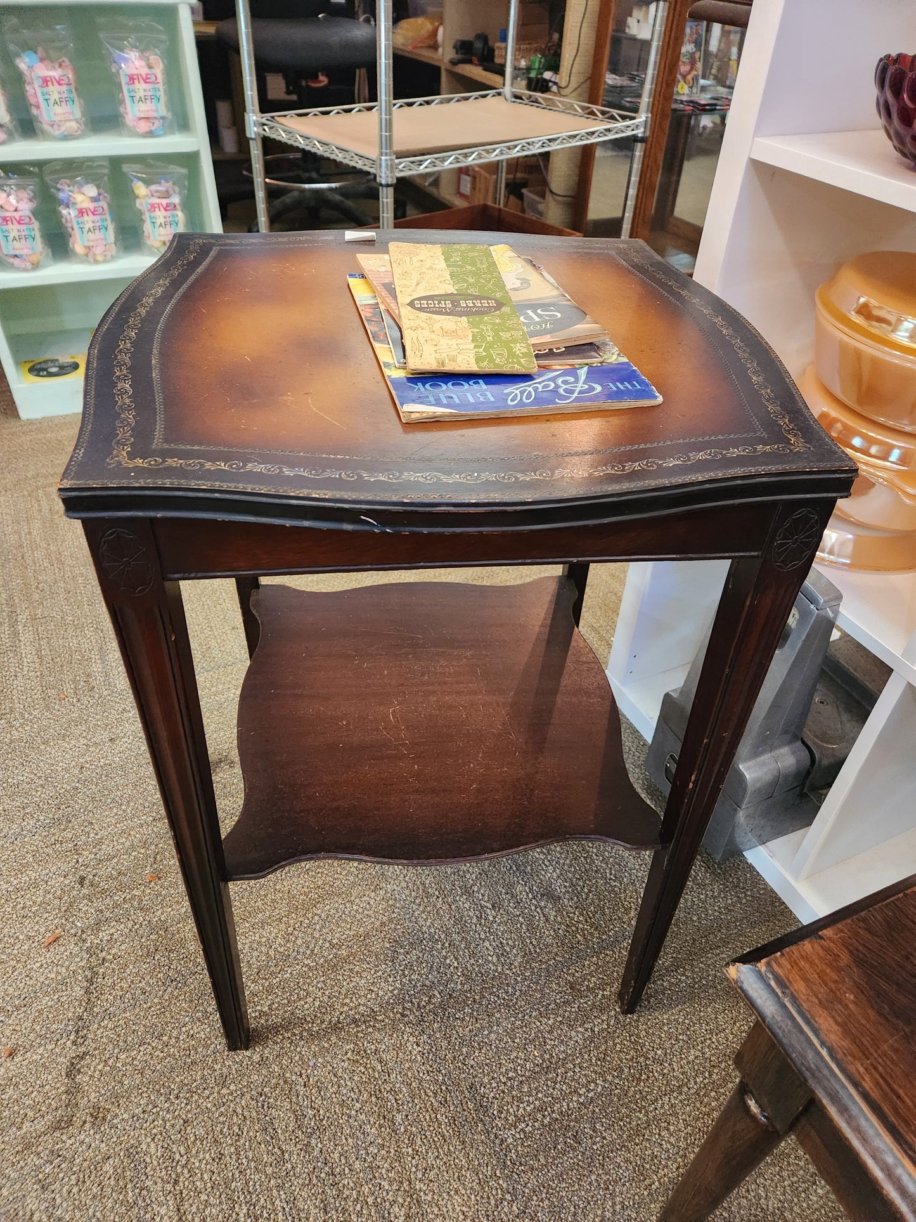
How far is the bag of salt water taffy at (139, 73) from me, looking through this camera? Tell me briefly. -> 167.2 cm from the camera.
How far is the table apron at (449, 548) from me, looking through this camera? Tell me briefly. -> 66.3 cm from the camera.
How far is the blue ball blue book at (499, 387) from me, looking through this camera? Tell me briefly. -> 72.4 cm from the camera.
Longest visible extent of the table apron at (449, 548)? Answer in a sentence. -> I'd put the table apron at (449, 548) at 35.2 cm.
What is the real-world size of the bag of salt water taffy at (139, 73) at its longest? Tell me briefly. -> 17.6 cm or so.
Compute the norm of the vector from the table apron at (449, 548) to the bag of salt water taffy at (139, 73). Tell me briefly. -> About 134.1 cm, straight-line.
